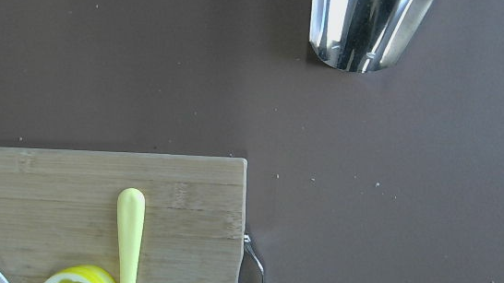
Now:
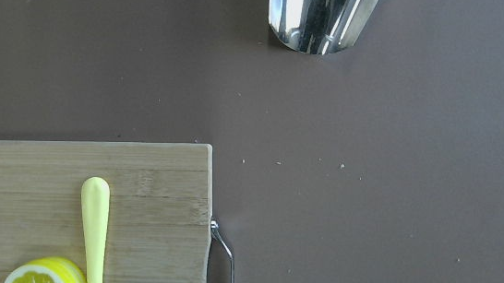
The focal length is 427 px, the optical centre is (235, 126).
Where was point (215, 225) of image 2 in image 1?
[248, 239]
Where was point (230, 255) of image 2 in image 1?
[261, 269]
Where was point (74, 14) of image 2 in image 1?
[114, 26]
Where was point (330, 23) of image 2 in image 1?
[371, 41]
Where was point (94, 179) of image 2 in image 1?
[130, 190]
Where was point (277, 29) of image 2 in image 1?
[317, 46]
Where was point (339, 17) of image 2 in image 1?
[380, 36]
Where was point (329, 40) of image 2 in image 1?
[369, 57]
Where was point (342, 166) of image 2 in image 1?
[377, 184]
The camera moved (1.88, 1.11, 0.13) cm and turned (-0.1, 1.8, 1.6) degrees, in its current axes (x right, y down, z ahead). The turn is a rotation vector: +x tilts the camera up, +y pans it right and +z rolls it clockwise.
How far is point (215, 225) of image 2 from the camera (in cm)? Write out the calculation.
Same point in image 1: (248, 239)
Lens distortion: small
Without the rotation = (248, 239) rotated by (0.1, -1.8, -1.6) degrees = (238, 238)
Disparity in x = 238 - 215 = 23 px
Pixels from centre = 238 - 235 = 3 px
Depth = (focal length · move right - pixels from centre · move ahead) / disparity = (427 · 1.88 - 3 · 0.13) / 23 = (802.76 - 0.39) / 23 = 802.37 / 23 = 34.9 cm
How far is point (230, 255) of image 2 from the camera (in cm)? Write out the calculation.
Same point in image 1: (261, 269)
Lens distortion: small
Without the rotation = (261, 269) rotated by (0.1, -1.8, -1.6) degrees = (252, 267)
Disparity in x = 252 - 230 = 22 px
Pixels from centre = 252 - 235 = 17 px
Depth = (focal length · move right - pixels from centre · move ahead) / disparity = (427 · 1.88 - 17 · 0.13) / 22 = (802.76 - 2.21) / 22 = 800.55 / 22 = 36.4 cm
